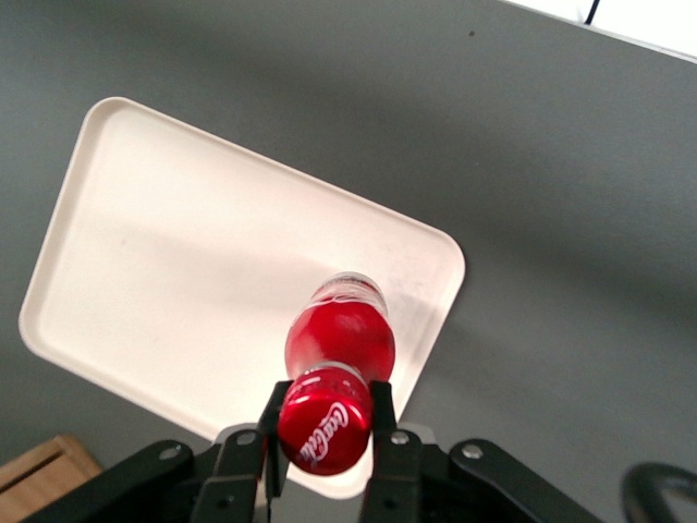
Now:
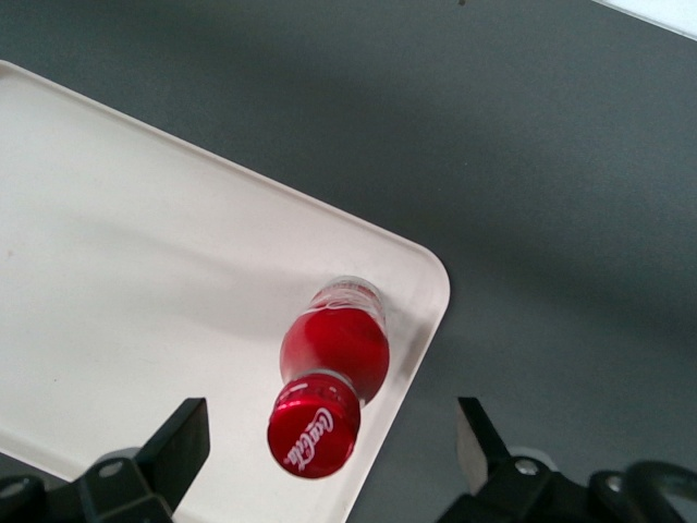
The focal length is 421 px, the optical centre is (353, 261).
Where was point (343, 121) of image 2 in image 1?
[377, 133]
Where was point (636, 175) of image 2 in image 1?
[623, 169]
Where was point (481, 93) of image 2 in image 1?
[489, 106]
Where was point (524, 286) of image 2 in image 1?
[528, 263]
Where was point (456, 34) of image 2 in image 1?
[468, 59]
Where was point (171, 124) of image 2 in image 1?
[243, 140]
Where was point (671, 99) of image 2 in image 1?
[652, 105]
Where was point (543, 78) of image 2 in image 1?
[541, 92]
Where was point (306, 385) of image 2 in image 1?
moved
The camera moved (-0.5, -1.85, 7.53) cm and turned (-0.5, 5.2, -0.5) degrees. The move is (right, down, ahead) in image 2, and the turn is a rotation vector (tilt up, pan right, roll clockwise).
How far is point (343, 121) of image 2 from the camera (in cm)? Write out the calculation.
Match in image 1: (377, 133)
Lens distortion: small
Without the rotation = (377, 133) rotated by (0.5, -5.2, 0.5) degrees = (340, 129)
Disparity in y = 129 − 121 = 8 px, too small to triangulate
Depth by eye ≈ 29.7 cm
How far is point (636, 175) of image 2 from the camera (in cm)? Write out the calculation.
Match in image 1: (623, 169)
Lens distortion: small
Without the rotation = (623, 169) rotated by (0.5, -5.2, 0.5) degrees = (573, 172)
Disparity in x = 573 − 636 = -63 px
Pixels from centre = 573 − 353 = 220 px
Depth = (focal length × move right − pixels from centre × move ahead) / disparity = (421 × (-0.5) − 220 × 7.53) / (-63) = (-210.5 − 1656.6) / (-63) = -1867.1 / (-63) = 29.6 cm
